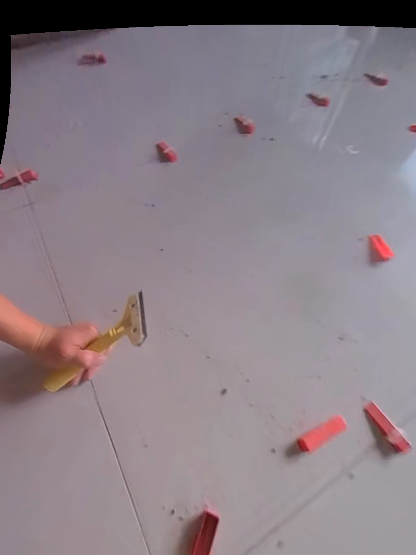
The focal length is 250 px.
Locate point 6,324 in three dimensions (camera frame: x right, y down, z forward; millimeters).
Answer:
(-288, 67, 360)

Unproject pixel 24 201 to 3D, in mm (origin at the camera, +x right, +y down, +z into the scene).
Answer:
(-423, -176, 584)

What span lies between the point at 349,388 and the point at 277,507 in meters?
0.210

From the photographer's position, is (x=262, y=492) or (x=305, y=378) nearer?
(x=262, y=492)

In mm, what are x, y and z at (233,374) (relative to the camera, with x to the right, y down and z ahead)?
(43, 167, 437)

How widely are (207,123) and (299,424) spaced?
0.934m

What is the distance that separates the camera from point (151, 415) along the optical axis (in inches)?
16.54

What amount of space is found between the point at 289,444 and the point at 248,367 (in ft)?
0.412

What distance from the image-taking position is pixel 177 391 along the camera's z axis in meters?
0.426

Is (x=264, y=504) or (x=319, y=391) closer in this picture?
(x=264, y=504)

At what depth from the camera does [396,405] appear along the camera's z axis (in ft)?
1.380

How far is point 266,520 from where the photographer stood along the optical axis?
35.4 cm

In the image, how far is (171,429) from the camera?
41.5cm

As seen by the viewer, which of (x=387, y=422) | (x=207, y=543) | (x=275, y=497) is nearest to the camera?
(x=207, y=543)

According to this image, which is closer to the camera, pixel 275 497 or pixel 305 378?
pixel 275 497

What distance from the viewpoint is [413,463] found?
15.24 inches

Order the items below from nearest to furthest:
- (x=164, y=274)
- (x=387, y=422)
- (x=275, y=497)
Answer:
(x=275, y=497), (x=387, y=422), (x=164, y=274)

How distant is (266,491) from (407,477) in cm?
21.2

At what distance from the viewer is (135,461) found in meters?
0.396

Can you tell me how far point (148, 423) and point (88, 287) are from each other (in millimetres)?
414

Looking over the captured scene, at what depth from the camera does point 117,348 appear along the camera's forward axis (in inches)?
17.10

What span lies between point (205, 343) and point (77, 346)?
20.7cm

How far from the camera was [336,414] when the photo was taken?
0.405m
